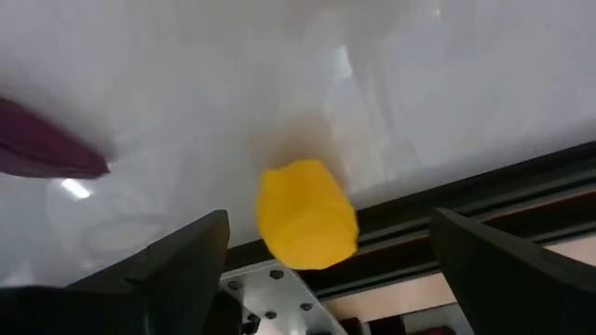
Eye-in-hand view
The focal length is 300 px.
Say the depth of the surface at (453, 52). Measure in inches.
5.1 in
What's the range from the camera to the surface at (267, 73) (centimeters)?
13.1 cm
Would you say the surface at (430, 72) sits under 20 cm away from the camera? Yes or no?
Yes
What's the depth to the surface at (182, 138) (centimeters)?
15.0 cm
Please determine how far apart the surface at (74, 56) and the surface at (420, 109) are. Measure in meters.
0.154 m
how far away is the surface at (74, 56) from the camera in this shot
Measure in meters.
0.121 m
